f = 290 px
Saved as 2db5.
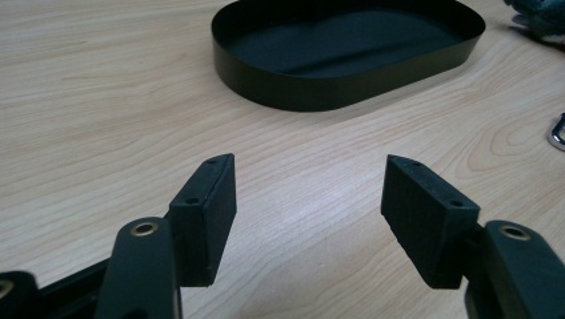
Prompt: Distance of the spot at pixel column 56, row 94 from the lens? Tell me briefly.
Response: Its depth is about 8.3 inches.

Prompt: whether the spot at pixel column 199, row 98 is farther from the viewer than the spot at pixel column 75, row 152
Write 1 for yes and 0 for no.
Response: 1

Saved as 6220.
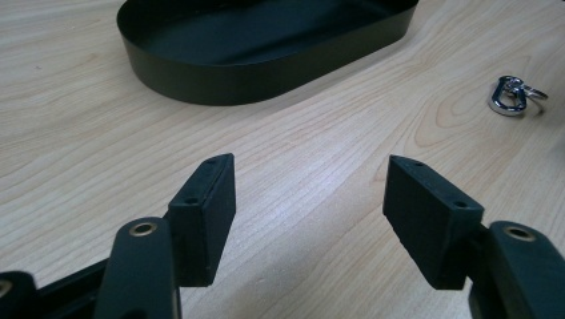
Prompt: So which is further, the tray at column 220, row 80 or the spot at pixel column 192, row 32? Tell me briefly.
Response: The spot at pixel column 192, row 32 is the more distant one.

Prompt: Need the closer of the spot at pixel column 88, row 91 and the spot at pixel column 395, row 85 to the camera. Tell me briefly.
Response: The spot at pixel column 88, row 91 sits closer.

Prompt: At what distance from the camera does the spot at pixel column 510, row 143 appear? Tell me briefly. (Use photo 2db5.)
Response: I'd say 8.6 inches.

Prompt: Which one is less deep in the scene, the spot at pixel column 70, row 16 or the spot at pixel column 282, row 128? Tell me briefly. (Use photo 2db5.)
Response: The spot at pixel column 282, row 128.

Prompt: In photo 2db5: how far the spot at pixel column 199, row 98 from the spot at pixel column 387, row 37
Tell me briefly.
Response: Just about 8.7 inches.

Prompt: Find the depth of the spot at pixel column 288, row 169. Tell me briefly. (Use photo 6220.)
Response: I'd say 6.5 inches.

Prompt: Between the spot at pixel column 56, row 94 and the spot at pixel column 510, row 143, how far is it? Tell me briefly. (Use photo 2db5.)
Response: It's about 13.5 inches.

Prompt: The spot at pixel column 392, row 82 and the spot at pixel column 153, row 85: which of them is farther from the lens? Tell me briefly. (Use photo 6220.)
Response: The spot at pixel column 392, row 82 is further.

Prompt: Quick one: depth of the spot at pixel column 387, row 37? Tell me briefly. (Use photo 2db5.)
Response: I'd estimate 12.5 inches.

